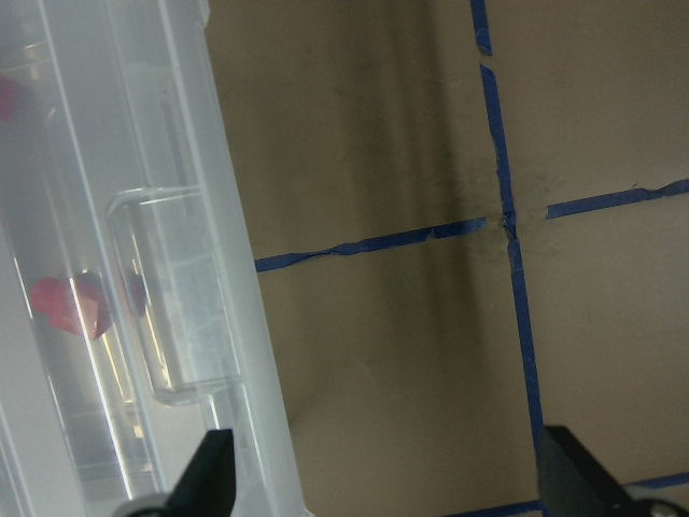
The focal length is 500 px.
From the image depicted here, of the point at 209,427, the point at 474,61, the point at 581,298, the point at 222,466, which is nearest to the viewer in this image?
the point at 222,466

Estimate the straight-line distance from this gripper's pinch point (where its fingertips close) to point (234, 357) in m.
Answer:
0.083

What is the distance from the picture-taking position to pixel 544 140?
1.190ft

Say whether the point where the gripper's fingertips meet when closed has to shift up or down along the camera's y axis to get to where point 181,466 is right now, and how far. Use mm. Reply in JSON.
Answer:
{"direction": "down", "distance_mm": 66}

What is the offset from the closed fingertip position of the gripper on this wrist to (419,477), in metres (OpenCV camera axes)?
(0.045, 0.121, 0.245)

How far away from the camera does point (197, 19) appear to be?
0.175m

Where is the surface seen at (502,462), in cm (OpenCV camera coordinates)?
(12.2, 16.8, 40.3)

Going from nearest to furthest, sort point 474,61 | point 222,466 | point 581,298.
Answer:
point 222,466
point 474,61
point 581,298

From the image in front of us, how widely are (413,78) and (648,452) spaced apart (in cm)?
35.1

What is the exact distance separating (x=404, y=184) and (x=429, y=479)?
0.239 meters

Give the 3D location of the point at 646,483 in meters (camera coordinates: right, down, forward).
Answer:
(0.243, 0.187, 0.406)

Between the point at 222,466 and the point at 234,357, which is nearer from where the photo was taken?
the point at 222,466

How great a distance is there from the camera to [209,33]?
355 mm

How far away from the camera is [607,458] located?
402 millimetres

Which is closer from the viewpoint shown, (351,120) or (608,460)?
(351,120)

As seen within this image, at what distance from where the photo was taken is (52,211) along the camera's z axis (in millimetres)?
333

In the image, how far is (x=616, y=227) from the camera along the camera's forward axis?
37.3 centimetres

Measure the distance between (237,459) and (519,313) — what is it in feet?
0.818

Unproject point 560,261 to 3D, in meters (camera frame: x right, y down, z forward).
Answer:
(0.158, 0.005, 0.377)

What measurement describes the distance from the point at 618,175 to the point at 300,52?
0.815ft

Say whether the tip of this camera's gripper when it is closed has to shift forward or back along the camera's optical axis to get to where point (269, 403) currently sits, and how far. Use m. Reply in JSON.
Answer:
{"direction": "forward", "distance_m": 0.039}

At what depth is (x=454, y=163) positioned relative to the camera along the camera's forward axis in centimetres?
36.5

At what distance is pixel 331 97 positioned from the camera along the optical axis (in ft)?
1.176

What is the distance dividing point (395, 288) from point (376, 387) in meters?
0.081

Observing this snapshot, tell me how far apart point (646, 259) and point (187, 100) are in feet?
1.147

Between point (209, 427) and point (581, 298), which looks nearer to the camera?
point (209, 427)

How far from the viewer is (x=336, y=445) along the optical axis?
0.400 meters
